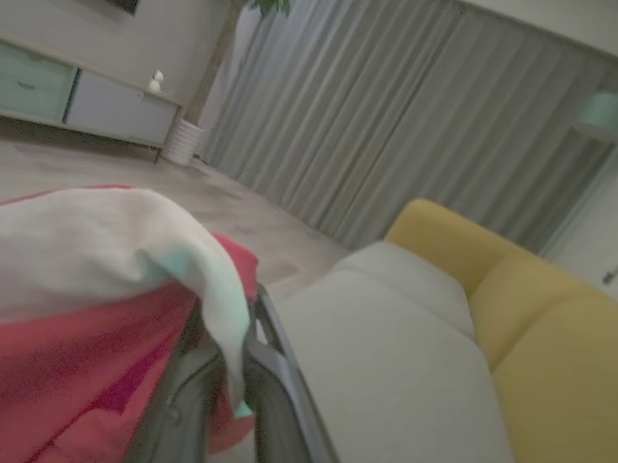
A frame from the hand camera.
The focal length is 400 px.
What depth would a depth sensor at the camera report for the yellow sofa at column 602, row 392? A rough figure will do. -> From the look of it, the yellow sofa at column 602, row 392 is 3 ft from the camera.
Camera-to-surface at column 109, row 110 range? A rough figure will do. -> The distance between the lens and the surface at column 109, row 110 is 8 ft.
What's the spatial distance between the yellow sofa at column 602, row 392 and the surface at column 144, row 101? A rough figure will do. -> A straight line from the yellow sofa at column 602, row 392 to the surface at column 144, row 101 would be 9 ft long.
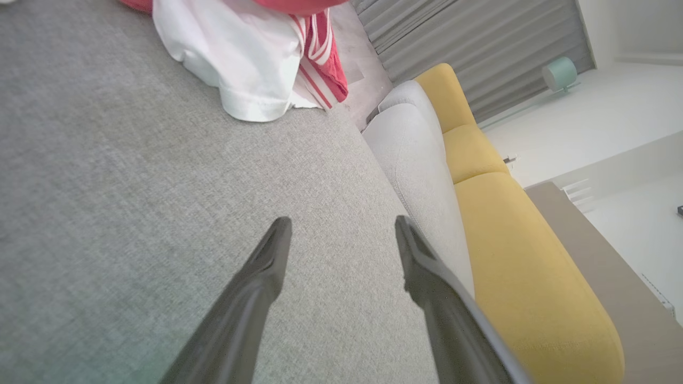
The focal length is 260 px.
What depth would a depth sensor at the camera report for the surface at column 537, row 177? A rough figure will do. -> From the look of it, the surface at column 537, row 177 is 6 ft from the camera.
Camera-to-surface at column 626, row 36 range? A rough figure will do. -> The distance between the lens and the surface at column 626, row 36 is 8 ft.
What's the spatial distance between the surface at column 475, row 118 and the garment at column 251, row 64? A rough figure will do. -> A straight line from the surface at column 475, row 118 to the garment at column 251, row 64 would be 13 ft long.
